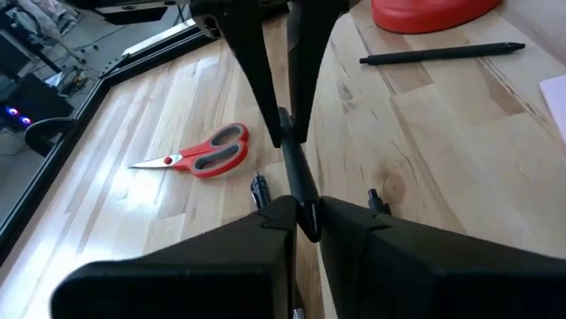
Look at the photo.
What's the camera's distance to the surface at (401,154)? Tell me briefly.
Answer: Maybe 0.243 m.
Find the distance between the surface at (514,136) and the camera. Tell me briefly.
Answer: 0.215 m, roughly.
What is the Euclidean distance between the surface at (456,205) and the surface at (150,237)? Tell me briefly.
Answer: About 0.282 m.
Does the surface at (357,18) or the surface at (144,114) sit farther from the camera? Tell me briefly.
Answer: It's the surface at (144,114).
